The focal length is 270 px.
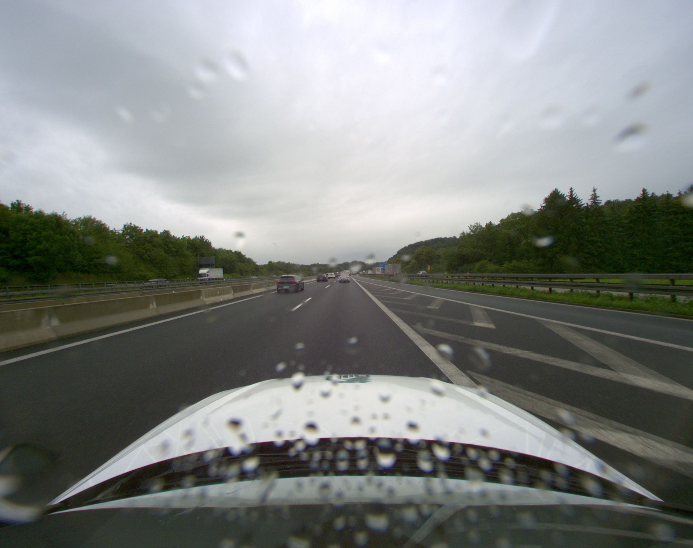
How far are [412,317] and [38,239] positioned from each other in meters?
57.6

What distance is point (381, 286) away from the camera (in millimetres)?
30706

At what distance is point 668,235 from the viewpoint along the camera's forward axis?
48463 mm

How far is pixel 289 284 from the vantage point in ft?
69.9

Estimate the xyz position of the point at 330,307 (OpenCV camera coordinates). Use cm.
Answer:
(-72, 149, 1223)

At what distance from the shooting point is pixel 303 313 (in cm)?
1060

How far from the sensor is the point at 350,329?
7360 millimetres

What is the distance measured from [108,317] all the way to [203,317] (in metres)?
2.63

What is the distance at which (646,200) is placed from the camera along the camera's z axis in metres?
52.6

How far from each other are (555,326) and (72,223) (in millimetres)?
68697

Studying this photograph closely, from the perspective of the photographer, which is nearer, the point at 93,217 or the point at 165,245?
the point at 93,217

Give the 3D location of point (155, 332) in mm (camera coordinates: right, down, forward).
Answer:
(-5181, 1566, 7385)

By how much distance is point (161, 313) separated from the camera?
10426mm

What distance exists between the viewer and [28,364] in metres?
4.77

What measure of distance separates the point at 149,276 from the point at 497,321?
69.9 metres

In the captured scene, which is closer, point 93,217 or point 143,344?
point 143,344

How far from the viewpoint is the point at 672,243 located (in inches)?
1916

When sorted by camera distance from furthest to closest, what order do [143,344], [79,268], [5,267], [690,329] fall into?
[79,268] → [5,267] → [690,329] → [143,344]

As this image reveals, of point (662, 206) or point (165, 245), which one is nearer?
point (662, 206)

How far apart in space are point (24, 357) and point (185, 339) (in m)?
2.64

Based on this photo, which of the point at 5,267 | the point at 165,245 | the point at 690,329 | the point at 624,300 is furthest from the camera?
the point at 165,245

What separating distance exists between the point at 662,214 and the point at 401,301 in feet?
218

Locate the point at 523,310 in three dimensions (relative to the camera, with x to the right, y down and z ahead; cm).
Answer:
(649, 133, 1010)
